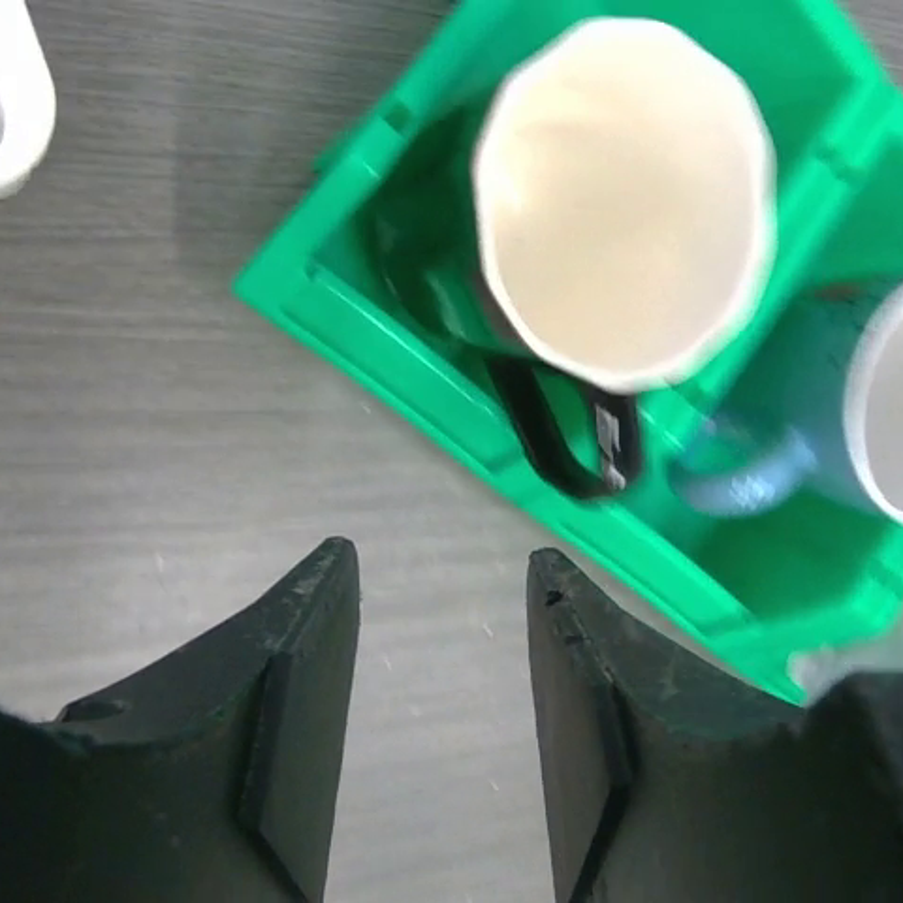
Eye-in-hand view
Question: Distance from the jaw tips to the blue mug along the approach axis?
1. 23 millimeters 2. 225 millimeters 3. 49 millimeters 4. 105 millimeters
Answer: 4

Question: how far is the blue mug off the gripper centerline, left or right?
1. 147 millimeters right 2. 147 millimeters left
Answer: 1

